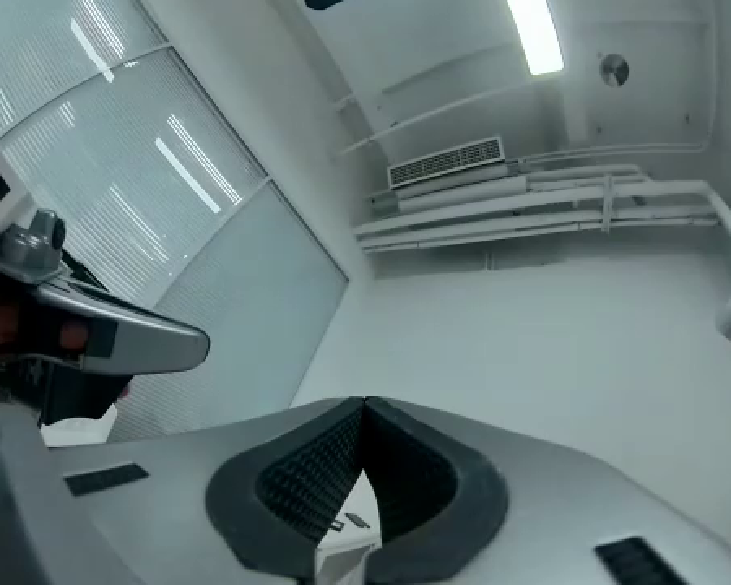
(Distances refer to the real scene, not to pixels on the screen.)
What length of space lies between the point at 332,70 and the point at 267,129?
1025mm

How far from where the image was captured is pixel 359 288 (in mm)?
2287

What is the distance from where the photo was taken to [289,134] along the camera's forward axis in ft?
5.24

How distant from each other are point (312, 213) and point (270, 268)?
0.58m

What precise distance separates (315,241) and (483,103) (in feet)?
5.65

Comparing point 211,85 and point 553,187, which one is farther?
point 553,187

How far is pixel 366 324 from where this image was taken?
211.2cm

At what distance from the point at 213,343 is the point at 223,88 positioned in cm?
159.2

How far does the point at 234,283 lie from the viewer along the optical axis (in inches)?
52.45

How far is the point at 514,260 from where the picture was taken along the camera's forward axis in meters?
1.77

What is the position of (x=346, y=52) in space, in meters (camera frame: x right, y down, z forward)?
(-0.153, -1.924, 1.460)

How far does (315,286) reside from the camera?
1860 mm

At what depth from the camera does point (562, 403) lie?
1.05 m

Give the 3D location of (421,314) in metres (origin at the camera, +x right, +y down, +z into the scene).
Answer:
(0.441, 0.175, 1.899)

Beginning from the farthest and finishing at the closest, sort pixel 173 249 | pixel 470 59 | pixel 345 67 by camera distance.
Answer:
pixel 345 67
pixel 470 59
pixel 173 249

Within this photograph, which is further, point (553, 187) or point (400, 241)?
point (400, 241)

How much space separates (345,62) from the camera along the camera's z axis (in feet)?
5.01

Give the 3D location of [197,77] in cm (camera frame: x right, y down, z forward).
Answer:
(-102.9, -128.7, 98.9)

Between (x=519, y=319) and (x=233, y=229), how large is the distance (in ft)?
6.20

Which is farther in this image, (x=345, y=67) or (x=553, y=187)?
(x=345, y=67)

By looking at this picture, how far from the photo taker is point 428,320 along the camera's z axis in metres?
1.83

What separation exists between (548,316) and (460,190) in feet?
3.47

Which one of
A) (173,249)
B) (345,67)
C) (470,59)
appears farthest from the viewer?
(345,67)
